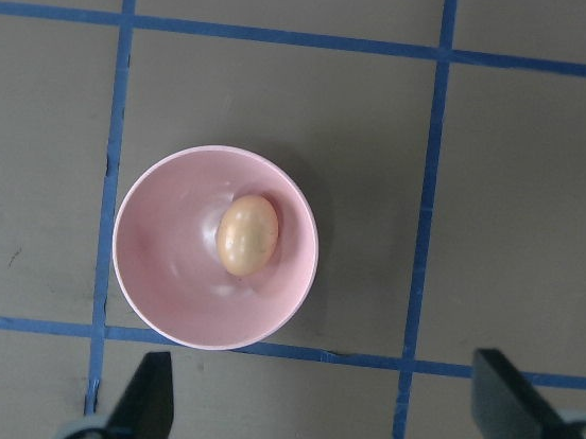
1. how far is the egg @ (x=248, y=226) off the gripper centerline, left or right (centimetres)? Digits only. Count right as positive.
-3.5
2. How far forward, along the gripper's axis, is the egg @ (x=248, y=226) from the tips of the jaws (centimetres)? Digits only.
17.8
